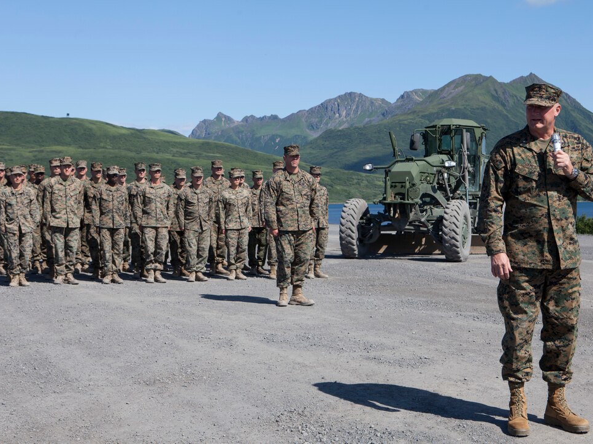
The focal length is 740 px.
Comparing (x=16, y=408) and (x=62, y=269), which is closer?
(x=16, y=408)

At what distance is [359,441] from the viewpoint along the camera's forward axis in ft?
14.7

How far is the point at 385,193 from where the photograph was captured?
1627 cm

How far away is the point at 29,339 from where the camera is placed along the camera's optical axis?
7679mm

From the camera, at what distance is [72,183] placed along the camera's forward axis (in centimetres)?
1262

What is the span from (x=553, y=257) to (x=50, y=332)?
18.2 ft

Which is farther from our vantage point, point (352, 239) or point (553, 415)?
point (352, 239)

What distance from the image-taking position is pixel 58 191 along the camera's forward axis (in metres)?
12.4

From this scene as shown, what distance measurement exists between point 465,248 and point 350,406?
36.8ft

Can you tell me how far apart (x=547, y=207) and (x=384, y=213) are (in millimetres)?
11976

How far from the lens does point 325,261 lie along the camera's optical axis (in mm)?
16303

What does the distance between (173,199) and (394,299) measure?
4.69 meters

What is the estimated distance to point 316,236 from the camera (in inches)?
522

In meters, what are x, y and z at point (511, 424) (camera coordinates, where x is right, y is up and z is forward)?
(1.32, -1.25, 4.59)

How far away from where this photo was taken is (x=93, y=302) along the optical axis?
1025cm

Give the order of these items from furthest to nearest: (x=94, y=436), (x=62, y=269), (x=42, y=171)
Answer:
(x=42, y=171) → (x=62, y=269) → (x=94, y=436)

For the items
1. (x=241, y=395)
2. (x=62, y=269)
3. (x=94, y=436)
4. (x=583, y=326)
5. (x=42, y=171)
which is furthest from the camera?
(x=42, y=171)

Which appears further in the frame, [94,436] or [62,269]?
[62,269]

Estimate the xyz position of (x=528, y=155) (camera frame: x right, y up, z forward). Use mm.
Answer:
(1472, 423, 4716)

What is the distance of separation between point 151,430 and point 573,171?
309 cm

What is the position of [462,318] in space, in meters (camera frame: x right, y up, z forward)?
(1.98, -1.15, 8.87)

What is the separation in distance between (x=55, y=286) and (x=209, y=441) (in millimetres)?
8238

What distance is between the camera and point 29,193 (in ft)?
39.4
